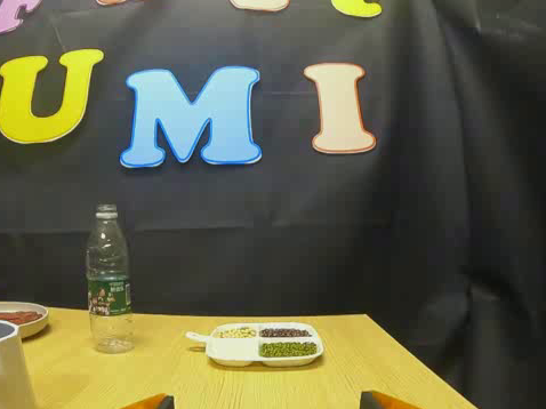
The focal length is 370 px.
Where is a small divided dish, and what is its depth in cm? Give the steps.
Position in the image: (230, 350)
Opposite edges: (205, 345), (322, 343)
Size in pixels = √((322 - 205)² + (345 - 343)²) = 117 px
True size ≈ 14.8 cm
Distance from the camera = focal length · true size / size in pixels = 370 · 14.8 / 117 = 46.8 cm
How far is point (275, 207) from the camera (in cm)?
84.3
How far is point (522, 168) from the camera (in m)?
0.665
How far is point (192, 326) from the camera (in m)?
0.616
